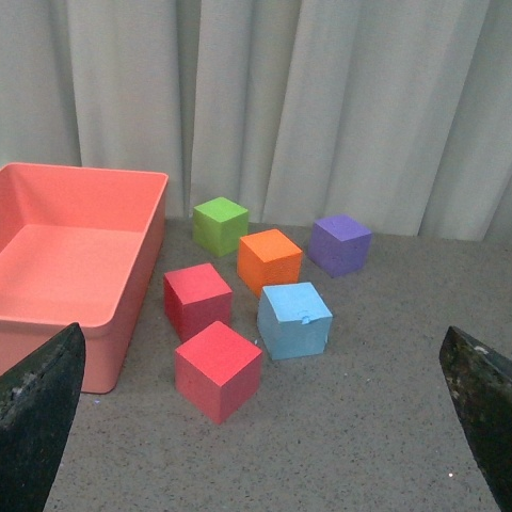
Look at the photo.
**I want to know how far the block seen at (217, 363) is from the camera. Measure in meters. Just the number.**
0.381

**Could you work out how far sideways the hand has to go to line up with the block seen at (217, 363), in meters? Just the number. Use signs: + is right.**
-0.011

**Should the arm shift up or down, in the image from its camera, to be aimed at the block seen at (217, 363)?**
down

